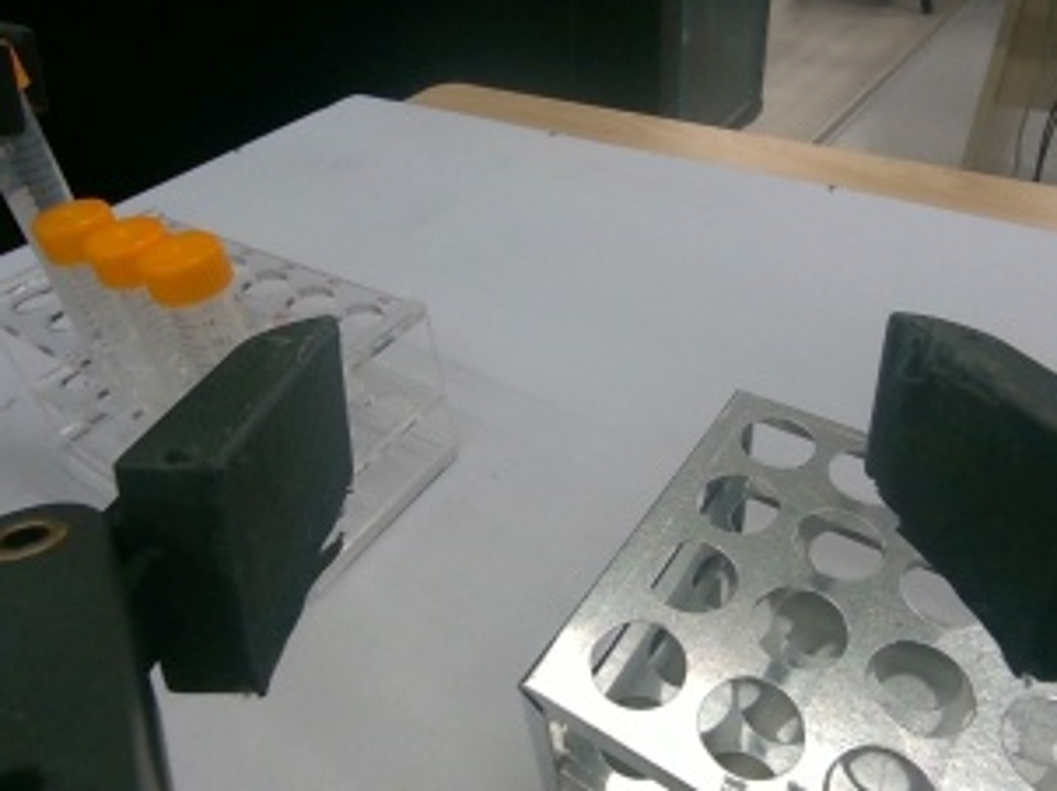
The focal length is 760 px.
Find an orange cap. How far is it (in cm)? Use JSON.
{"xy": [183, 264], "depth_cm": 18.7}
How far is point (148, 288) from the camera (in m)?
0.189
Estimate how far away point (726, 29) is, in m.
1.787
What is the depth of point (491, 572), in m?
0.255
